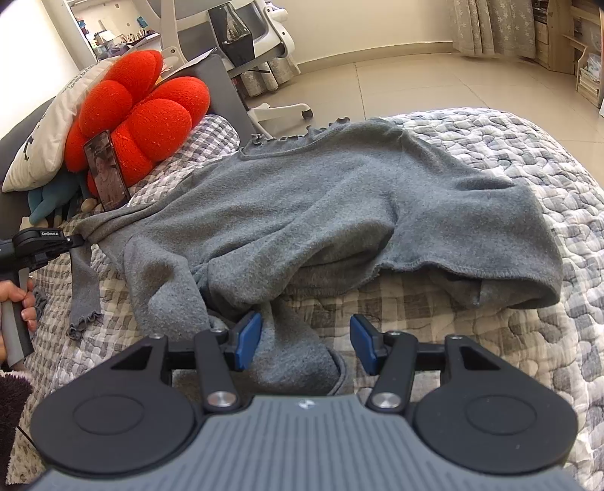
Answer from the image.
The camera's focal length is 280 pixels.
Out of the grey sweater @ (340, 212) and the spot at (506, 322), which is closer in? the spot at (506, 322)
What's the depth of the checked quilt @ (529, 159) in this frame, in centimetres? 21 centimetres
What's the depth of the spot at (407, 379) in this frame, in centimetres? 6 centimetres
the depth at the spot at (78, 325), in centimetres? 26 centimetres
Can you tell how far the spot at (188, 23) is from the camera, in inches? 26 inches
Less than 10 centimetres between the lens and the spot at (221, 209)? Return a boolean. false
